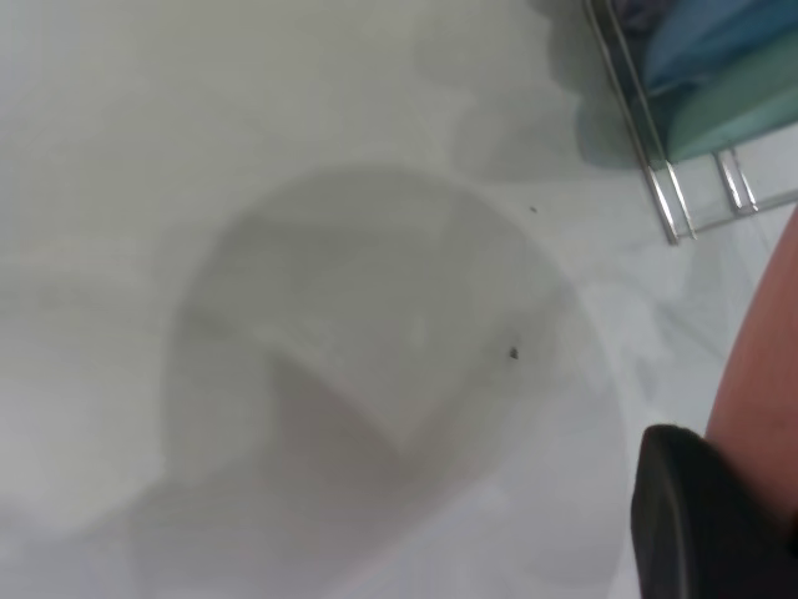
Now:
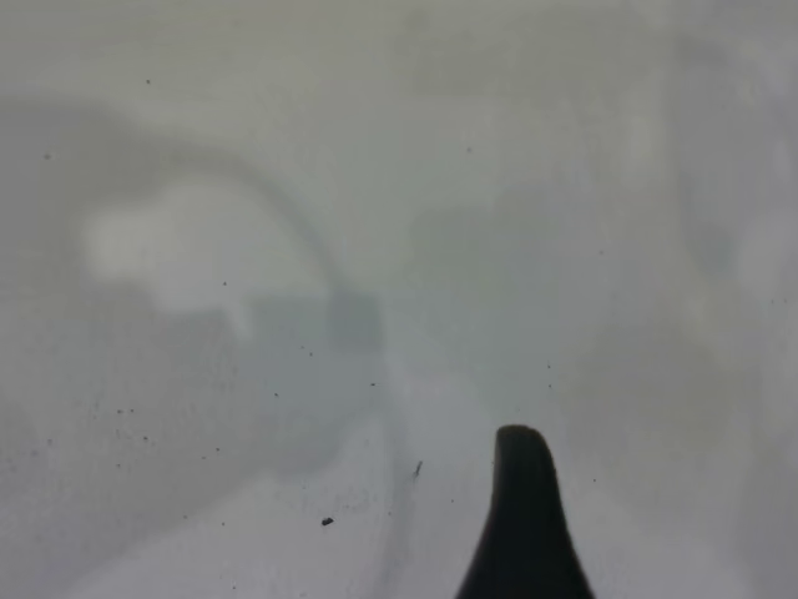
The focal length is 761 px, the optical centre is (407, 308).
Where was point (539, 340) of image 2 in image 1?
out of view
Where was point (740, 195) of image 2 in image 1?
[442, 497]
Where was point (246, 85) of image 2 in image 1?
out of view
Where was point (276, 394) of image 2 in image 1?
out of view
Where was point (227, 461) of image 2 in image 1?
out of view
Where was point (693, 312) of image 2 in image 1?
out of view
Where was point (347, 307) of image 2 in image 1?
out of view
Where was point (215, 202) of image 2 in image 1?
out of view
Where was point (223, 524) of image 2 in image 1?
out of view
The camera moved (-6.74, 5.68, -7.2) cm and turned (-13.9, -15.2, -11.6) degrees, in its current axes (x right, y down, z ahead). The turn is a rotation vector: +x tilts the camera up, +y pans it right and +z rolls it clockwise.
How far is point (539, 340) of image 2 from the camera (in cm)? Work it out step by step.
In image 1: out of view, so can't triangulate
Estimated depth ≈ 28.5 cm
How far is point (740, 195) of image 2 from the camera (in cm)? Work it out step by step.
In image 1: (442, 497)
Lens distortion: small
With the camera's turn undone = (442, 497) rotated by (13.9, 15.2, 11.6) degrees = (626, 337)
Disparity in y = 337 - 195 = 142 px
Pixels from centre = 337 - 308 = 29 px
Depth = (focal length · move down - pixels from centre · move ahead) / disparity = (761 · 5.68 - 29 · (-7.2)) / 142 = (4322.48 - (-208.8)) / 142 = 4531.28 / 142 = 31.9 cm
